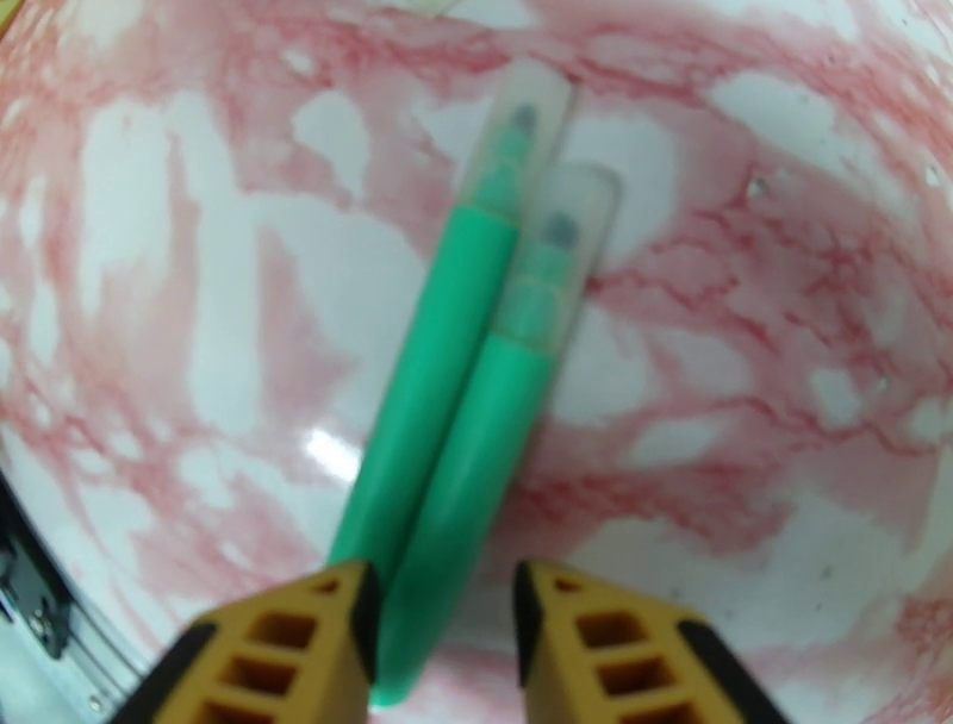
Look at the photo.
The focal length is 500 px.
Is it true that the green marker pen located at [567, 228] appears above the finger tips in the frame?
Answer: yes
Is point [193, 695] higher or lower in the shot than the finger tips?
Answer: lower
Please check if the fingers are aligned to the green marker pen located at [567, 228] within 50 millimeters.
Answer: no
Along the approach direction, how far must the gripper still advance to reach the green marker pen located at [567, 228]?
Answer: 41 millimeters
